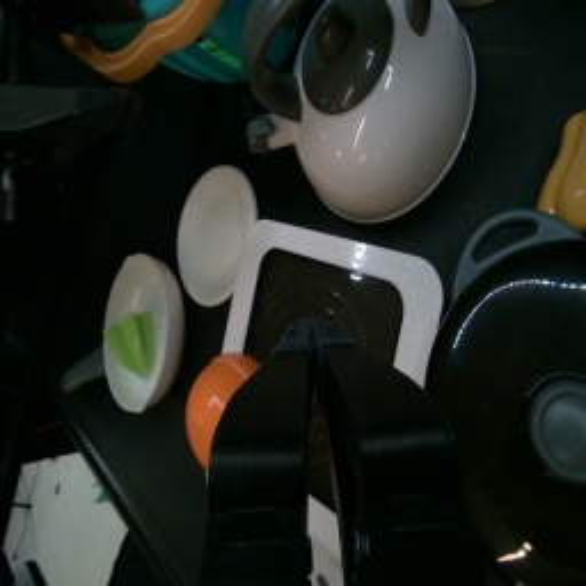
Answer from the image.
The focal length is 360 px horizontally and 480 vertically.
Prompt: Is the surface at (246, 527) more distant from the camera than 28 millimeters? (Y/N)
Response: Y

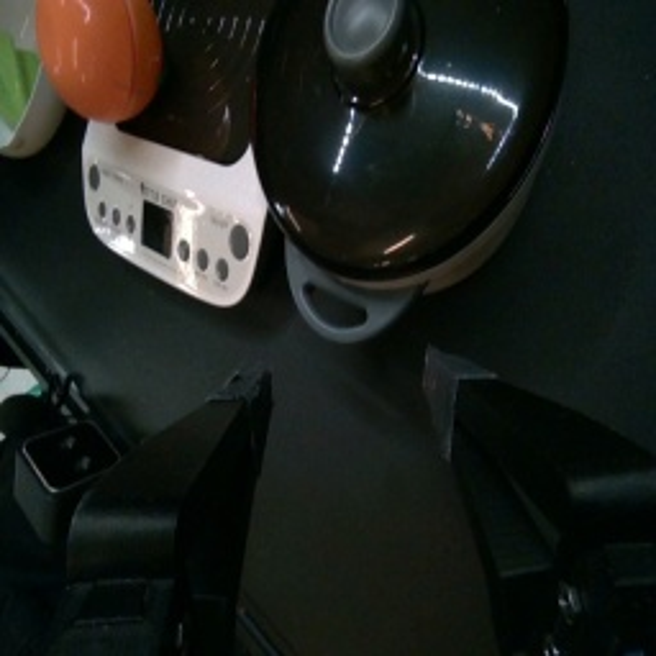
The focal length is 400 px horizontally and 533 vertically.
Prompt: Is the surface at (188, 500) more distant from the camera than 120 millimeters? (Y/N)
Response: N

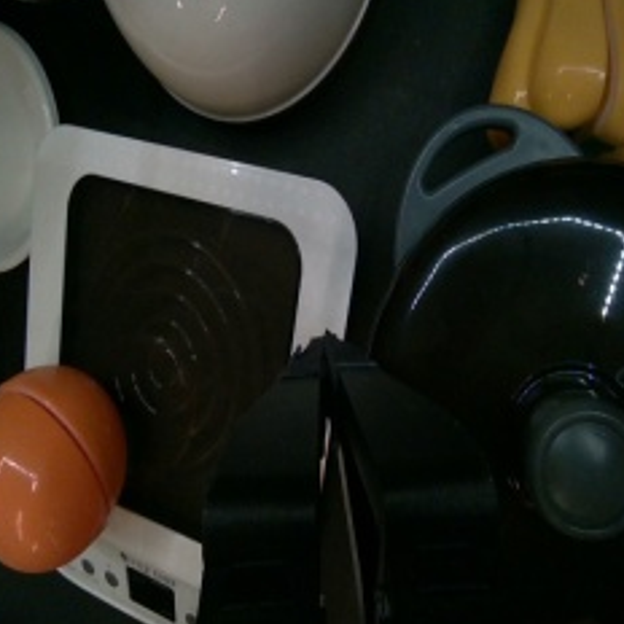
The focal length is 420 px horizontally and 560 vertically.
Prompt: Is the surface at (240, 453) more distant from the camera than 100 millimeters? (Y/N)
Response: N

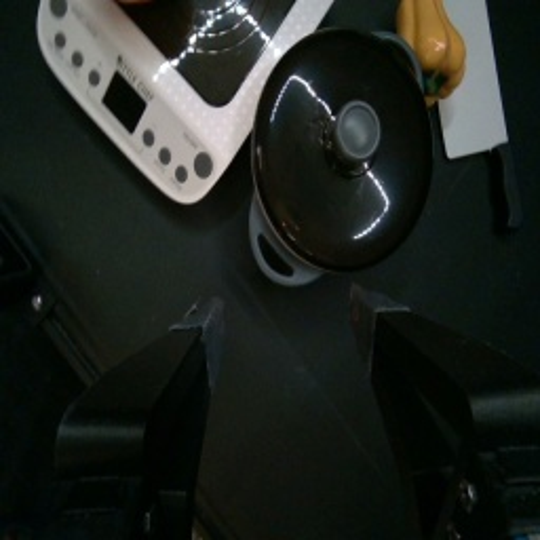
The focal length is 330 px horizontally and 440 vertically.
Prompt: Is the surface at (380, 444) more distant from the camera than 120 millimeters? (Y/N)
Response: Y

